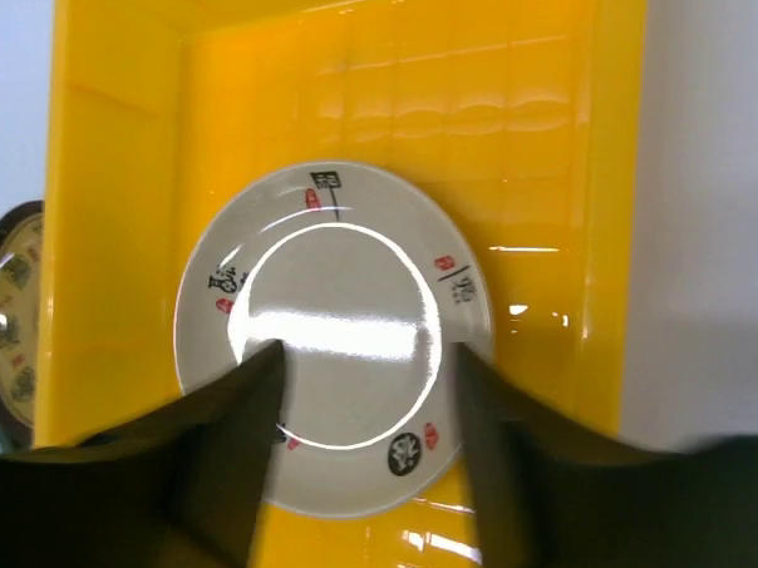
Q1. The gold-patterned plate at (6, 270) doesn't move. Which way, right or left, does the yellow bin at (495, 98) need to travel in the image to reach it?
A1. Left

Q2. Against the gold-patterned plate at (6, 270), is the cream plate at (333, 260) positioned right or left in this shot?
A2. Right

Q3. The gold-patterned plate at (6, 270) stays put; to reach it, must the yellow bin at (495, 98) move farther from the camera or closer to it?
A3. Farther

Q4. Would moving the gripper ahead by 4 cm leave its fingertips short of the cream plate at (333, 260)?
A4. Yes

